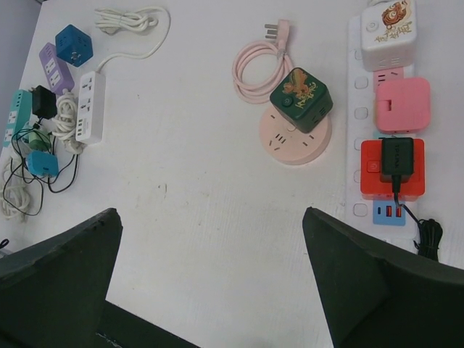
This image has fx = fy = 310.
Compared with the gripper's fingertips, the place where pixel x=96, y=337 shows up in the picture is lower.
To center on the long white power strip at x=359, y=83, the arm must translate right.
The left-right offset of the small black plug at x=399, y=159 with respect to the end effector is 16.2 centimetres to the right.
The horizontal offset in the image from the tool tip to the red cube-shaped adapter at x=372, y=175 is 16.3 centimetres to the right.
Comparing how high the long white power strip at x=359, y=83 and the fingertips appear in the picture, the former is higher.
